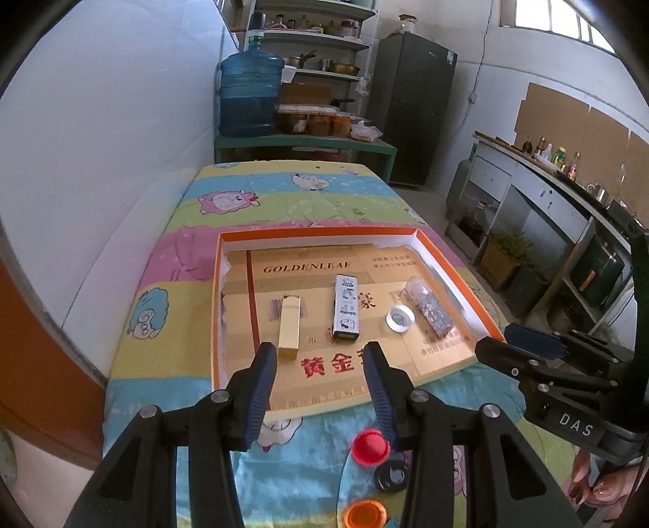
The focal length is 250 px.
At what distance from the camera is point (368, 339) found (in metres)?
0.246

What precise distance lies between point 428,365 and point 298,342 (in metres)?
0.135

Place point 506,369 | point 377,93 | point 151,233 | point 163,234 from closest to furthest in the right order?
1. point 506,369
2. point 151,233
3. point 163,234
4. point 377,93

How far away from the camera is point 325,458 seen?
0.159 m

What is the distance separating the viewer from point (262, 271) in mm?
297

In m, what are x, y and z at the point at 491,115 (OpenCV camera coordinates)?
(1.380, -1.366, 1.319)

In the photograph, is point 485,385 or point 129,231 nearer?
point 485,385

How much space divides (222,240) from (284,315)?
0.144 meters

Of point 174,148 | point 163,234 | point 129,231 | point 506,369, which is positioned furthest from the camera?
point 174,148

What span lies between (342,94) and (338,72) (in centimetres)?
30.5

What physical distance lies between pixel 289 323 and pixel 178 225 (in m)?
0.284

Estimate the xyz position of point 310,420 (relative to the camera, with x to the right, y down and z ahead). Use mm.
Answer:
(-9, 112, 181)

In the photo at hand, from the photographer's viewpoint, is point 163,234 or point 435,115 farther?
point 435,115

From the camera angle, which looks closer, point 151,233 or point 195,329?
point 195,329

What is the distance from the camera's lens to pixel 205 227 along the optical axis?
35.8 centimetres

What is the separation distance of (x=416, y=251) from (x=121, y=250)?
16.47 inches

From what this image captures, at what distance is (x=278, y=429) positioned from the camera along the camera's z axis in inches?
6.79

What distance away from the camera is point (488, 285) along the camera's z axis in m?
1.198

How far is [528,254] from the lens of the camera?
1022mm

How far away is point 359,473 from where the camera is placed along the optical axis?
15.1cm

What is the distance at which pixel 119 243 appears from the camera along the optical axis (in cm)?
22.0

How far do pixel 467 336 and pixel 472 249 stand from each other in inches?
52.66

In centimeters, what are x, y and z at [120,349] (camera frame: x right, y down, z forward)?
(-20.9, 6.8, 19.0)
